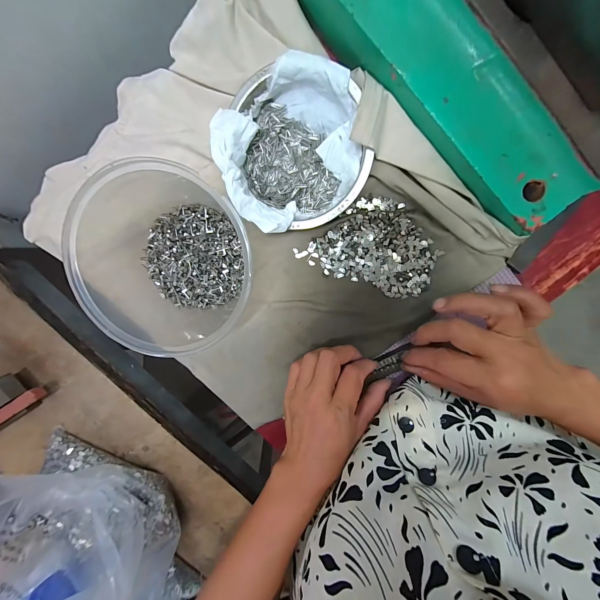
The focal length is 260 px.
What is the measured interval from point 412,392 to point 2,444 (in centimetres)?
44.2

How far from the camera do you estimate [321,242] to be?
0.25m

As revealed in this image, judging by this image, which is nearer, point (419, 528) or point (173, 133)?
point (419, 528)

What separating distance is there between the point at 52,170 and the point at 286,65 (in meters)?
0.24

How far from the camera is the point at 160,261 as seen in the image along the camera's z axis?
25.1 cm

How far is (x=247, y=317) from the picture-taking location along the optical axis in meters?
0.27

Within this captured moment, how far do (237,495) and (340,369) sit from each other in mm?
193

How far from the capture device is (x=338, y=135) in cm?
22.4

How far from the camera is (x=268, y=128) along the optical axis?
0.23m

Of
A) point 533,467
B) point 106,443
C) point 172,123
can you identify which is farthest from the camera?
point 106,443

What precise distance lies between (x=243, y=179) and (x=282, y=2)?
129 millimetres

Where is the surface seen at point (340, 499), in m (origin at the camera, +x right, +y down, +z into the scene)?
(0.030, 0.146, 0.192)

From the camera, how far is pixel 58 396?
277mm

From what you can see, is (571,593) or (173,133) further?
(173,133)

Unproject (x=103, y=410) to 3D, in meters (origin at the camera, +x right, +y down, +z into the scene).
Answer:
(-0.205, 0.115, 0.275)

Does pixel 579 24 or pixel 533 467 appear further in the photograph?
pixel 533 467

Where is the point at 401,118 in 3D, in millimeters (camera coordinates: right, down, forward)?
(77, -138, 200)

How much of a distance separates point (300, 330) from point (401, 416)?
0.12 meters

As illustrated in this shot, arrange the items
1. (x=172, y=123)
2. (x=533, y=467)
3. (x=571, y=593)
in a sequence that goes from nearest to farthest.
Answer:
(x=571, y=593) → (x=533, y=467) → (x=172, y=123)

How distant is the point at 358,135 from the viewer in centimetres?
19.9

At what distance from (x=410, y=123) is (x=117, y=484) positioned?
0.42 m

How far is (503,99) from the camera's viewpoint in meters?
0.17

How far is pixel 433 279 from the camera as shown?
0.25 m
